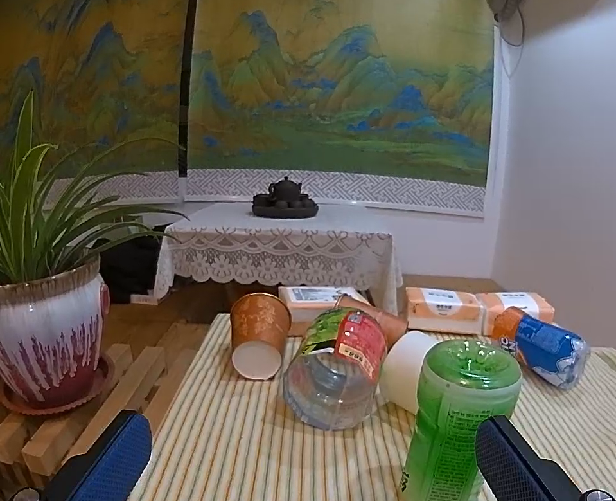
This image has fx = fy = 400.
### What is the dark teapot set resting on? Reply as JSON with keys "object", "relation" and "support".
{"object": "dark teapot set", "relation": "on", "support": "table with a white lace cloth"}

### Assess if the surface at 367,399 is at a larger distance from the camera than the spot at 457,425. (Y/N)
Y.

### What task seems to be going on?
The gripper seems to be clearing up or sorting the bottles and cups on the striped cloth.

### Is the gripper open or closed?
Open

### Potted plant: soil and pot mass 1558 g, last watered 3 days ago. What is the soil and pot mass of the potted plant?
1558 g

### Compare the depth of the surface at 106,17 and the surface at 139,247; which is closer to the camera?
The surface at 139,247.

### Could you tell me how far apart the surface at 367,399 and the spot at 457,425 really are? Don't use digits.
Eleven centimetres.

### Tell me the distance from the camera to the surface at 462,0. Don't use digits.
One hundred sixty-three centimetres.

